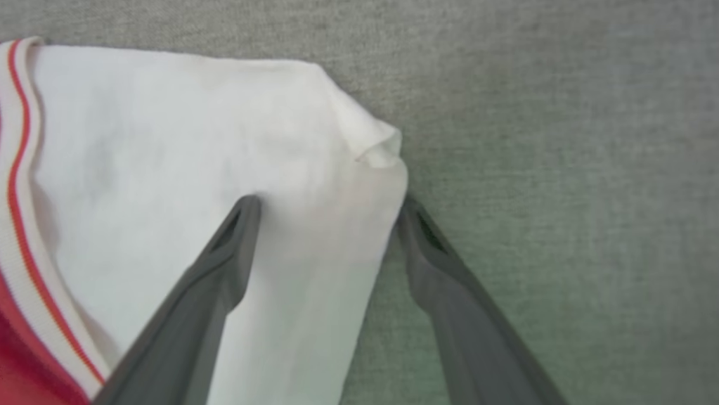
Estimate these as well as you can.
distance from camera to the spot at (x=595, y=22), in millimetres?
92 mm.

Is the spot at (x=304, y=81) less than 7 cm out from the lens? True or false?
False.

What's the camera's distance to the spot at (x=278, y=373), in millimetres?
107 mm.

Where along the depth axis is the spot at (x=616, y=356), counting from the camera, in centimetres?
10.3 cm.

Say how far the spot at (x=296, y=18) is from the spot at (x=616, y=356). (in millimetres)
132 mm.

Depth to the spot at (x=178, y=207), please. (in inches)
4.0 in.

